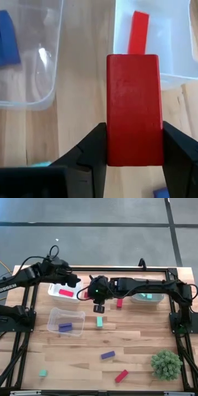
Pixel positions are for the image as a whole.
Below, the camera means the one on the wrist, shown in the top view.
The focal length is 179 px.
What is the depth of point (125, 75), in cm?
9.8
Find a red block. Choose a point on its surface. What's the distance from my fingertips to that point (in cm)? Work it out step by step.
Where the fingertips would meet: at (132, 129), depth ≈ 10.9 cm
Red block: at (134, 109), depth ≈ 9.4 cm
Ahead = object depth − fingertip depth = 9.4 − 10.9 = -1.5 cm
Right of the fingertips ≈ 0.0 cm
Down from the fingertips ≈ -1.3 cm
Straight-line distance = √(ahead² + right² + down²) = √((-1.5)² + 0.0² + (-1.3)²) = 2.0 cm
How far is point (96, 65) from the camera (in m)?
0.304
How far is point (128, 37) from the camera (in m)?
0.331
